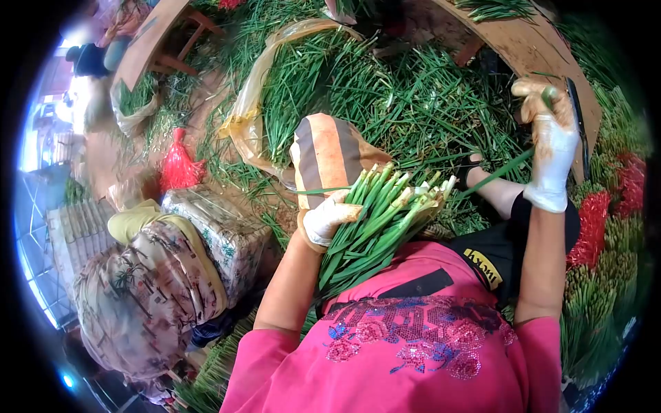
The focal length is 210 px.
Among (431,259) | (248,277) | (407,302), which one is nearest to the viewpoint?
(407,302)

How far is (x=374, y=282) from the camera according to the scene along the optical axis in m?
0.30

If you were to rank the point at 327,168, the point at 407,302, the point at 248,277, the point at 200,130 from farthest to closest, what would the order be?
the point at 200,130 → the point at 248,277 → the point at 327,168 → the point at 407,302

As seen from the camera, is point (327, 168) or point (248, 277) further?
point (248, 277)

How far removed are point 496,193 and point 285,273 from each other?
53.1 cm

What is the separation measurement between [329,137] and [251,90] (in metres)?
0.50

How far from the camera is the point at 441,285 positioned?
0.827 feet

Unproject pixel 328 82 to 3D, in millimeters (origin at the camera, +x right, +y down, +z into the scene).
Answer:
(-33, -421, 622)

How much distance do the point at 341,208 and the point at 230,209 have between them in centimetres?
70.5

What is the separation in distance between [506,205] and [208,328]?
1.00m

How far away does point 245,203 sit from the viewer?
0.87 metres

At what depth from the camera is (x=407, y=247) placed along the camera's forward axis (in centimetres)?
34.0

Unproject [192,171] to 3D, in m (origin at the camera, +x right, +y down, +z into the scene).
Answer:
(-0.719, -0.178, 0.858)

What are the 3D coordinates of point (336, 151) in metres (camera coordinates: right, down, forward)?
(-0.004, -0.097, 0.355)

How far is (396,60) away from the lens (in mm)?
637

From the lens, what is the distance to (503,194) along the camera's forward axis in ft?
1.35

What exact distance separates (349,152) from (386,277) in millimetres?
217

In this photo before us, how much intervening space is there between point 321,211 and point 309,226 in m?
0.03

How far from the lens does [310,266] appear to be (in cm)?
32.6

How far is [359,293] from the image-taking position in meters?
0.30

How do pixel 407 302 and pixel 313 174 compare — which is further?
pixel 313 174

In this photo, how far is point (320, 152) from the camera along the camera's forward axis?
35.5cm
